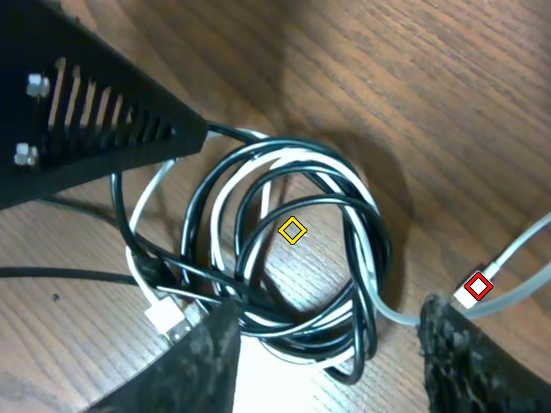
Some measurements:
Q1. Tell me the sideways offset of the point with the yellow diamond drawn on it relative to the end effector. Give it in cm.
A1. Left: 1.7cm

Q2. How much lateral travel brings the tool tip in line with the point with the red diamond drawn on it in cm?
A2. Right: 7.4cm

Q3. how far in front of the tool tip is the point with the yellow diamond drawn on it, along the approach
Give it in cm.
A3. 10.1cm

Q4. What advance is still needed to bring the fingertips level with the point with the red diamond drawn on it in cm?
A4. 7.4cm

